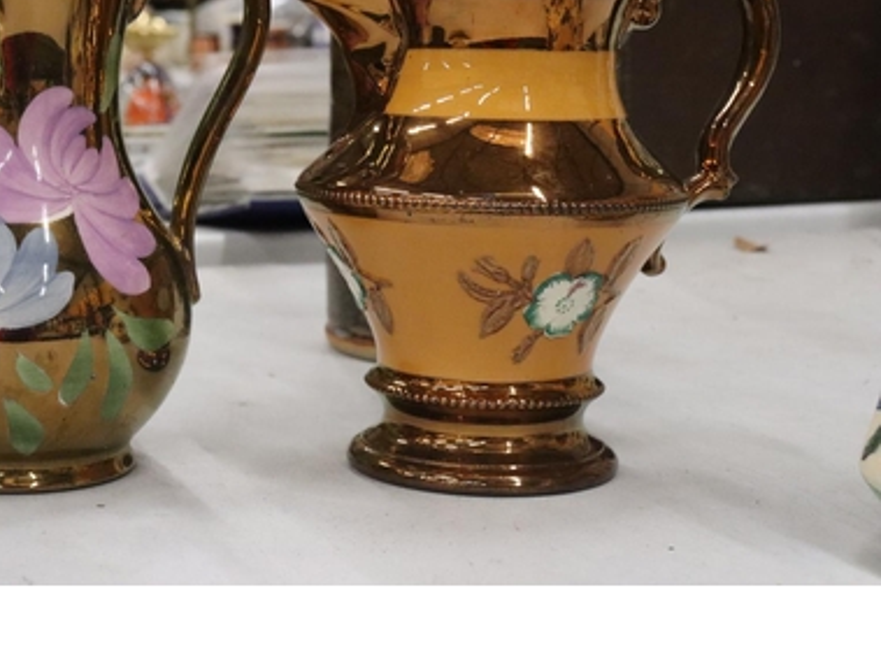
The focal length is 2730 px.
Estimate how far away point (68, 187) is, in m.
0.796
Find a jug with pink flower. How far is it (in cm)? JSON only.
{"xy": [26, 207], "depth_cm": 78.9}
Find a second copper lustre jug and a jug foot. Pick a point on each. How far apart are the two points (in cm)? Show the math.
Second copper lustre jug: pixel (500, 189), depth ≈ 77.9 cm
Jug foot: pixel (484, 435), depth ≈ 81.3 cm
Offset in the image plane ≈ 7.3 cm
Depth offset = 81.3 − 77.9 = 3.4 cm
Distance = √(offset in the image plane² + depth offset²) = √(7.3² + 3.4²) = 8.1 cm
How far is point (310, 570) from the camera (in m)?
0.746
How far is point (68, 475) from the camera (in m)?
0.810
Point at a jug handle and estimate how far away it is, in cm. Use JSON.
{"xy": [226, 84], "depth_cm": 83.9}
